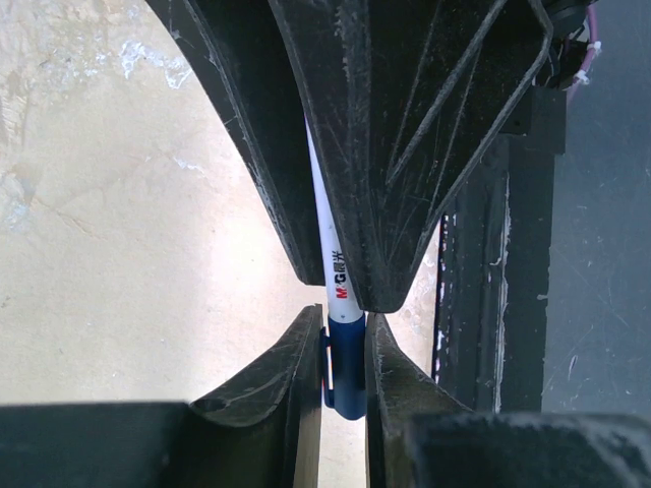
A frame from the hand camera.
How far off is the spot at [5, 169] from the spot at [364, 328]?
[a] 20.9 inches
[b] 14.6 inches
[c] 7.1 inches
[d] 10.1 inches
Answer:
b
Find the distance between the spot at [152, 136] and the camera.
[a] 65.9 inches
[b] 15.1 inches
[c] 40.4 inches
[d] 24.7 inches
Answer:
b
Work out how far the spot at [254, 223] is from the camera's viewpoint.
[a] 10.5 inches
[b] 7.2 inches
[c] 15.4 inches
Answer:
c
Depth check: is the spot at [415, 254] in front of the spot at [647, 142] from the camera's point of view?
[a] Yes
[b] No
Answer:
a
